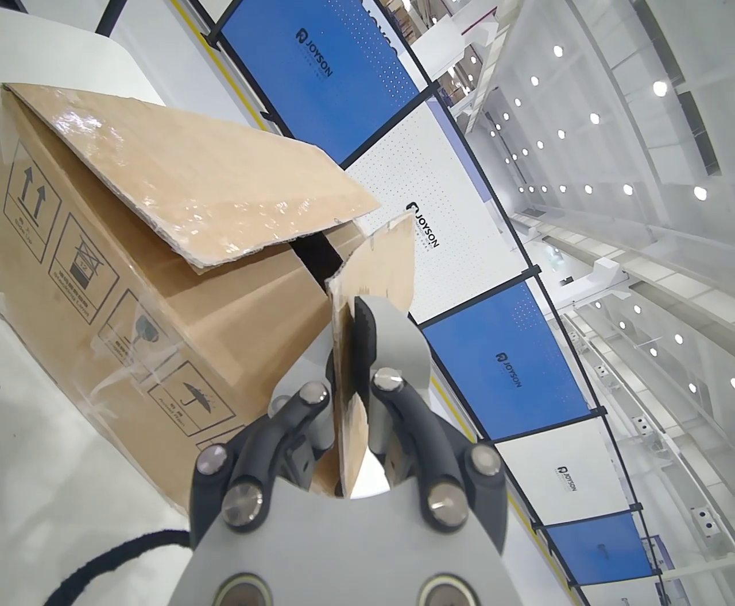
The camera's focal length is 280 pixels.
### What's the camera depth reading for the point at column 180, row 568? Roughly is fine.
0.2 meters.

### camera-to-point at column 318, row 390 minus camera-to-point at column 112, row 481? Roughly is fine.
-0.1 meters.

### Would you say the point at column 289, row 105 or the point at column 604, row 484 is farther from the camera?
The point at column 604, row 484.

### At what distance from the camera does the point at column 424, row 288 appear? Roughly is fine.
2.4 meters.

